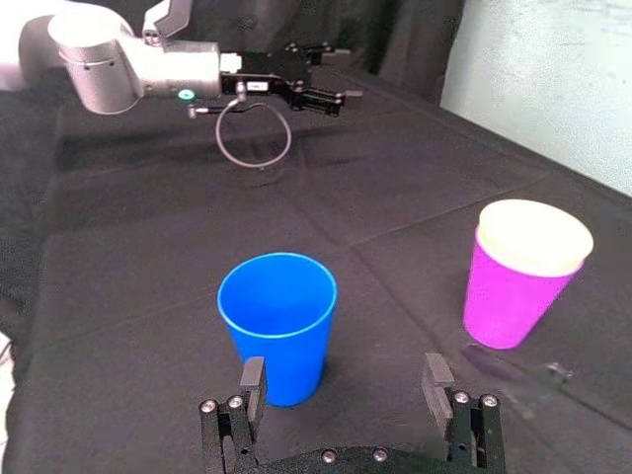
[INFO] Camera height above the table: 23cm
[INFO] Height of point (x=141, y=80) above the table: 12cm
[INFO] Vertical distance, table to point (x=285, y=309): 4cm
